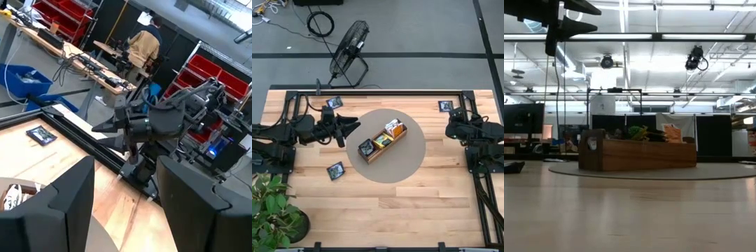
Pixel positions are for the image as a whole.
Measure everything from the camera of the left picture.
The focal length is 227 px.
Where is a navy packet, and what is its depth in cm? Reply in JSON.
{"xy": [41, 134], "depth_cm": 63.4}
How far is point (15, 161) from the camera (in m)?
0.500
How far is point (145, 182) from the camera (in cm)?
66.0
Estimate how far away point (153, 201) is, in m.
0.649
